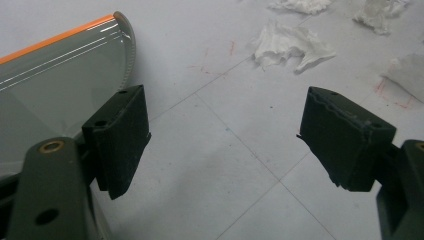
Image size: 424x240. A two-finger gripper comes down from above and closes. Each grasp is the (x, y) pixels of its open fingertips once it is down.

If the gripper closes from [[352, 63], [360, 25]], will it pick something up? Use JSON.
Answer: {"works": false, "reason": "misses"}

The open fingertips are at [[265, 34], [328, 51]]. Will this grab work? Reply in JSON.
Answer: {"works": false, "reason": "finger_hits_object"}

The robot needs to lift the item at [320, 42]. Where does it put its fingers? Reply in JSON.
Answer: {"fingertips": [[289, 63], [297, 23]]}

